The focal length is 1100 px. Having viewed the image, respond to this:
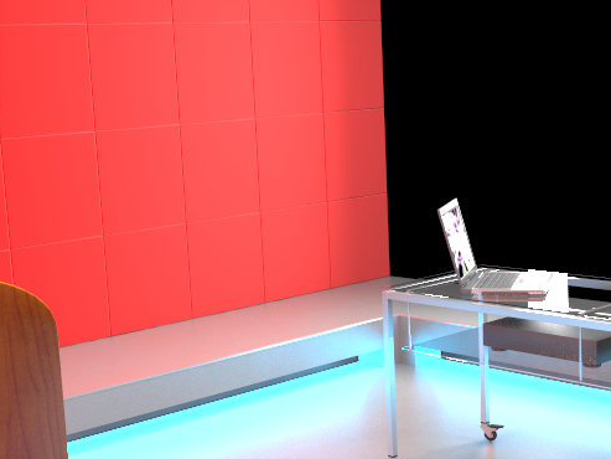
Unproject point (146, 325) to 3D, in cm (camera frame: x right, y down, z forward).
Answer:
(-79, 48, 546)

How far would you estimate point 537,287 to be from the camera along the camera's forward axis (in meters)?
3.65

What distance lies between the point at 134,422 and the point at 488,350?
1708 mm

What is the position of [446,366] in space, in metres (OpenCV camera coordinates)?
(0.69, 0.68, 5.47)

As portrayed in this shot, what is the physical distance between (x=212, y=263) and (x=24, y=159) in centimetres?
122

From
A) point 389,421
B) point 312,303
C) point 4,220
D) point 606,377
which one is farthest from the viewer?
point 312,303

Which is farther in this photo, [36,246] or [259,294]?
[259,294]

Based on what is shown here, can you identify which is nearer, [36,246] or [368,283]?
[36,246]

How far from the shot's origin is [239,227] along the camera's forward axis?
19.1 feet

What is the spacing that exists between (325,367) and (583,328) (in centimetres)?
204

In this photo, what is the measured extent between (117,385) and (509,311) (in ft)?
5.62

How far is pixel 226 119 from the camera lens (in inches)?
225

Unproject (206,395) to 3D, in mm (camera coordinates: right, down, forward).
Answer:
(-429, 717, 4724)

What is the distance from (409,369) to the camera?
5.45m

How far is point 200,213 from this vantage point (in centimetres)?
565

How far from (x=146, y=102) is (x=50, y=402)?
15.4 ft

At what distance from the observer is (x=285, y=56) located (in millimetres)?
5982

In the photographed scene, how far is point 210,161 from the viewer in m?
5.67

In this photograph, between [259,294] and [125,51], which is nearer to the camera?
[125,51]

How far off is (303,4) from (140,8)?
3.51ft

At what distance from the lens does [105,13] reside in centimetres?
519

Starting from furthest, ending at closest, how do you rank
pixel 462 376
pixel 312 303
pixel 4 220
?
pixel 312 303, pixel 462 376, pixel 4 220

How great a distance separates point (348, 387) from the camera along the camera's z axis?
16.9 feet
